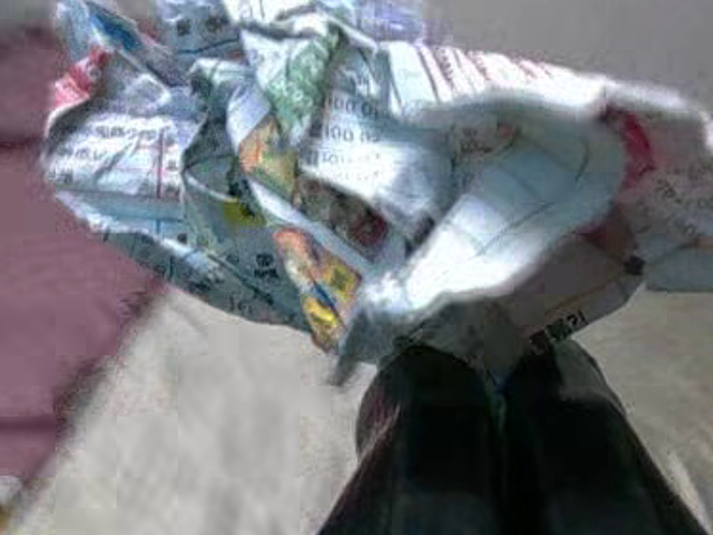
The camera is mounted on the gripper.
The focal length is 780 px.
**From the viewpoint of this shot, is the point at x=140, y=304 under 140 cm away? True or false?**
True

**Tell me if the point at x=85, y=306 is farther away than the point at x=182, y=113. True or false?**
True

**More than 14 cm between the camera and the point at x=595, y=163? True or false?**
False

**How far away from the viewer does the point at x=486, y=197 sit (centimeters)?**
7.4 cm

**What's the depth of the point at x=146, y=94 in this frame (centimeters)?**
12.8 cm

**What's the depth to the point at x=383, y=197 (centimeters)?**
8.2 cm

